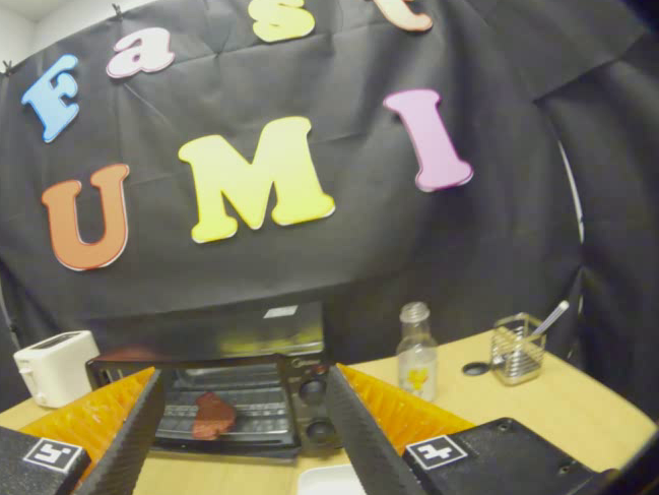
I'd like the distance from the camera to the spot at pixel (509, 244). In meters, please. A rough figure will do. Around 0.76 meters.
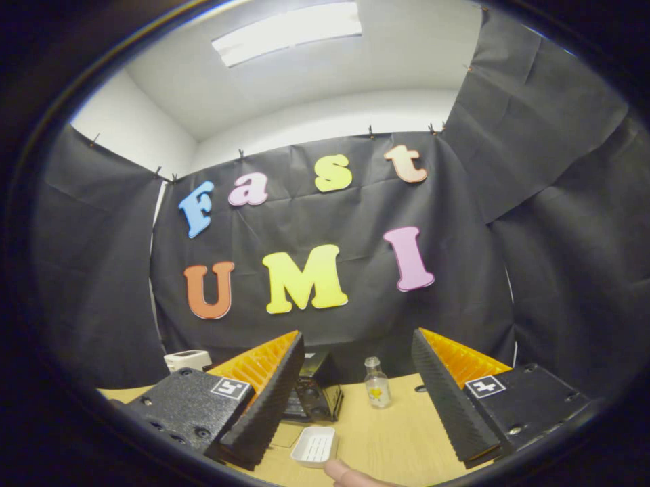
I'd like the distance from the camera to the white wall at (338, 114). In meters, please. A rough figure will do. Around 1.58 meters.
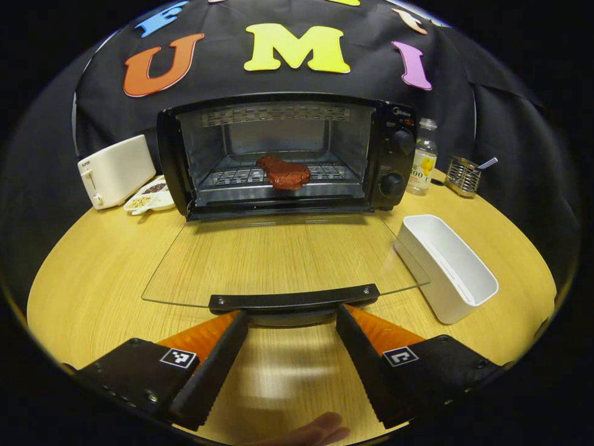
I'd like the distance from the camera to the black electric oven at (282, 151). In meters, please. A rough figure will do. Around 0.43 meters.
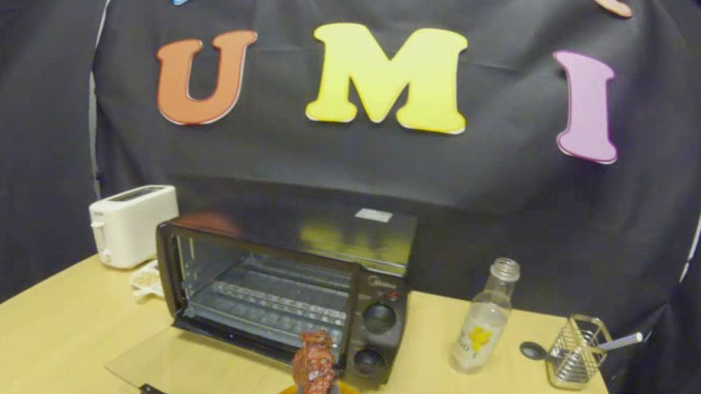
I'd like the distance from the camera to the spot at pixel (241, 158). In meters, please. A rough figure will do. Around 0.80 meters.
